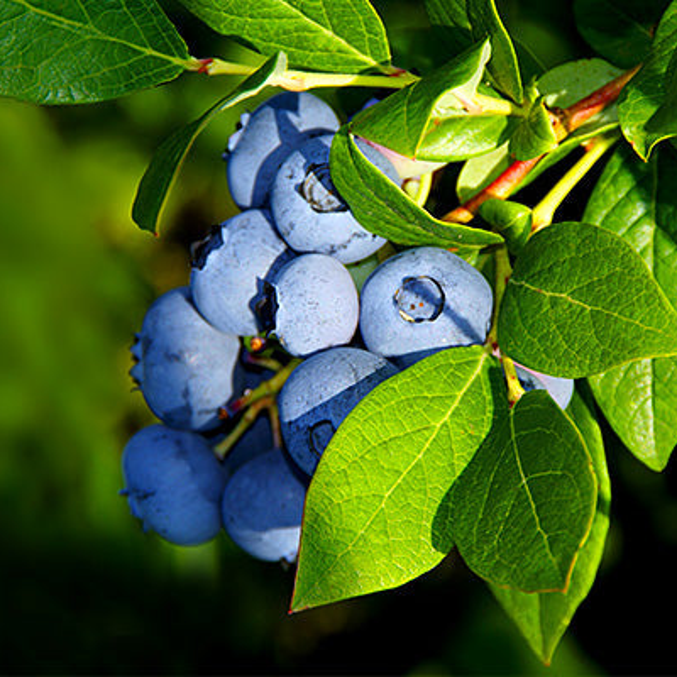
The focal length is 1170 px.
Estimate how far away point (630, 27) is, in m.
0.144
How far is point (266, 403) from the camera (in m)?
0.145
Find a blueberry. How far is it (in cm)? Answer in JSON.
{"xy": [185, 363], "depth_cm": 14.0}
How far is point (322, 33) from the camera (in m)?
0.129
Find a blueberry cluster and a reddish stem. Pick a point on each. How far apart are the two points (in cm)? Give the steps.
Blueberry cluster: pixel (280, 337), depth ≈ 12.6 cm
Reddish stem: pixel (528, 165), depth ≈ 12.8 cm
Difference in the image plane ≈ 3.3 cm
Depth difference = 12.8 - 12.6 = 0.2 cm
Distance = sqrt(difference in the image plane^2 + depth difference^2) = sqrt(3.3^2 + 0.2^2) = 3.3 cm
